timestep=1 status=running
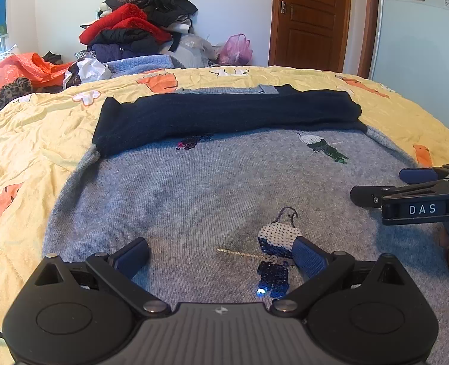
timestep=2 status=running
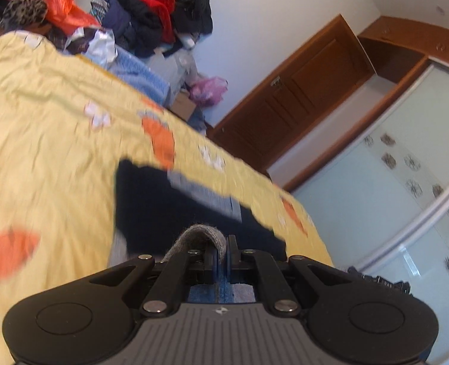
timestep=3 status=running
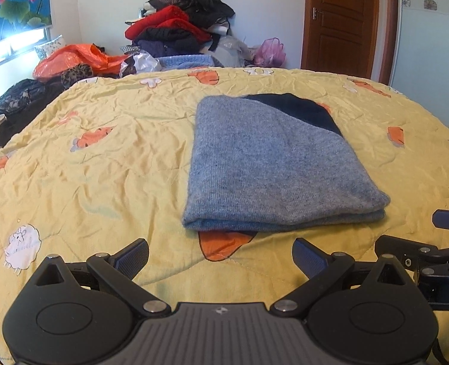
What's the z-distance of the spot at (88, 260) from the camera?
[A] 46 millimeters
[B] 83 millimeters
B
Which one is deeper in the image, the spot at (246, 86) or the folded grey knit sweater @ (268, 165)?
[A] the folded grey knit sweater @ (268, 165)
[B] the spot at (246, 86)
B
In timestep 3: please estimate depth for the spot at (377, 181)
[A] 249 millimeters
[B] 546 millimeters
A
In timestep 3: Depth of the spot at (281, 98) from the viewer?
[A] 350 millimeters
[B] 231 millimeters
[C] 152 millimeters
A
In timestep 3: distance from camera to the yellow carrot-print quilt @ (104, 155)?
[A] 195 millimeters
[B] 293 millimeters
B
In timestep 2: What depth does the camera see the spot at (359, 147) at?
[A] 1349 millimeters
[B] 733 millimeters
A
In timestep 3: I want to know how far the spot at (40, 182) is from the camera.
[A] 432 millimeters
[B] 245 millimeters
B
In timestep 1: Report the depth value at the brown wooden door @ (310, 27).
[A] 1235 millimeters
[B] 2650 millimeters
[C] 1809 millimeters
C
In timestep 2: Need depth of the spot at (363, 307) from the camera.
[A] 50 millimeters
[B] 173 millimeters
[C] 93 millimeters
A
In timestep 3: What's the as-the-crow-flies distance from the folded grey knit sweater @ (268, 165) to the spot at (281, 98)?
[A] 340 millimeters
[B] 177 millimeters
B
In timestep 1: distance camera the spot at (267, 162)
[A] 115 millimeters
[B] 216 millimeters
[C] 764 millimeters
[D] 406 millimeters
B
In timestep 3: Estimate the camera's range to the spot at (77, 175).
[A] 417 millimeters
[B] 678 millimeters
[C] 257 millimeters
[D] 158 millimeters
C
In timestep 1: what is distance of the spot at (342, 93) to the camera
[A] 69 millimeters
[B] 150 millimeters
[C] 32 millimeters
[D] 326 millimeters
D
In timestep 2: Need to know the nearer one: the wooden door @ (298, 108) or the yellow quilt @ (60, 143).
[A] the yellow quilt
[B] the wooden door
A
